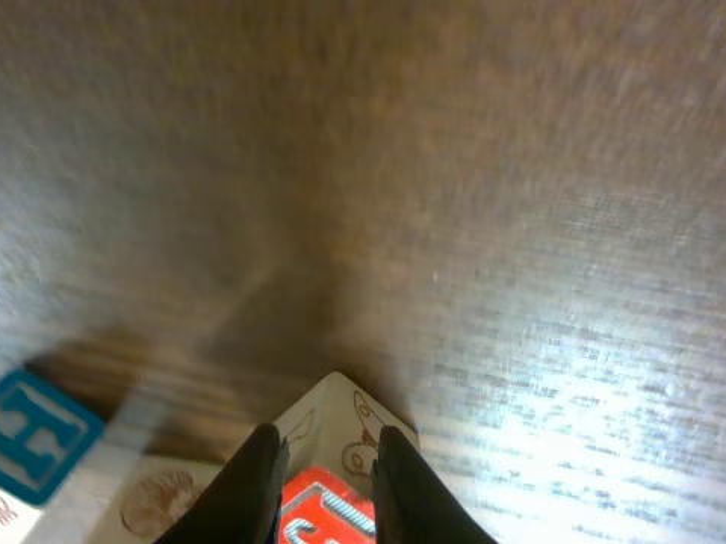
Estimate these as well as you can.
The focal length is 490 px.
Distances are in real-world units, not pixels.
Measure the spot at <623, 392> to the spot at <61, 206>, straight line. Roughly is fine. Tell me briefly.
Close to 138 mm.
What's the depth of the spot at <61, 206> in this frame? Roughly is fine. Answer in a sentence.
It's roughly 109 mm from the lens.
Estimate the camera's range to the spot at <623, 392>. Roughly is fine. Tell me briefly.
Around 118 mm.
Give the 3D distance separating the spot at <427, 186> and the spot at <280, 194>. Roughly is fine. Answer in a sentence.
I'd say 31 mm.
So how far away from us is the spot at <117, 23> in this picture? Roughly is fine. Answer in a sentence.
The camera is 93 mm from the spot at <117, 23>.
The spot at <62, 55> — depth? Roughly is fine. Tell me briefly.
Close to 96 mm.
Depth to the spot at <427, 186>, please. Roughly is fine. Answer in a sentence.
It's about 102 mm away.
